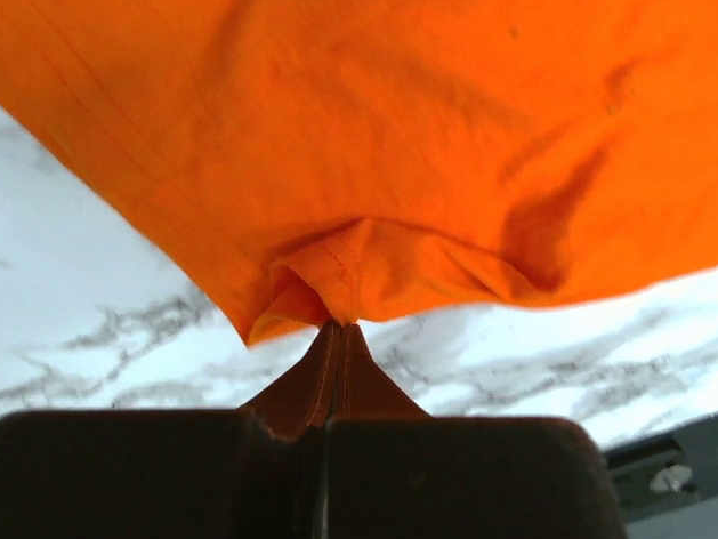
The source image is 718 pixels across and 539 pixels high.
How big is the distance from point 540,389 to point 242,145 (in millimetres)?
199

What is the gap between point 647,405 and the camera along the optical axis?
10.45 inches

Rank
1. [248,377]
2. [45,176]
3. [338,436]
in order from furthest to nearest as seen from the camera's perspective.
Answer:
[248,377], [45,176], [338,436]

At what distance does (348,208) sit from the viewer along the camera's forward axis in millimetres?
159

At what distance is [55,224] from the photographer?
152mm

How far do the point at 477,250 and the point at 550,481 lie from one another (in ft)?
0.494

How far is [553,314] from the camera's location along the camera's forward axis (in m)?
0.208

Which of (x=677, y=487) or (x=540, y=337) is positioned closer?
(x=540, y=337)

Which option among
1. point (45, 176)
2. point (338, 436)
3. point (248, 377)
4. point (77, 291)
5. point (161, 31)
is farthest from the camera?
point (248, 377)

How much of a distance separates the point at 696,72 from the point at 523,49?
0.203 feet

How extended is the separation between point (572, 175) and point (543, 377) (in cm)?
12.1

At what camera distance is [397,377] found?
0.220 m

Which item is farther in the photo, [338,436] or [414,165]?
[414,165]

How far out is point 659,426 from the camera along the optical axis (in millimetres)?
282

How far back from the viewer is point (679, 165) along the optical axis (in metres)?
0.164

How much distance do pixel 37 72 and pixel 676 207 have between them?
0.726 ft

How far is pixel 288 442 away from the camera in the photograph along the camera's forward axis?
4.2 centimetres

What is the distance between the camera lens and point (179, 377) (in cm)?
20.1

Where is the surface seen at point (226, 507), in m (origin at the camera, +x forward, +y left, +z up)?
(0.035, 0.011, -0.019)

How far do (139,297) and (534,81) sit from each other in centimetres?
16.1

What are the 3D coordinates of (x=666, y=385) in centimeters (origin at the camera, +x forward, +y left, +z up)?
(25.6, -17.9, -6.8)

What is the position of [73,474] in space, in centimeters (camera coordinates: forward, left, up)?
(3.1, 2.0, -1.4)
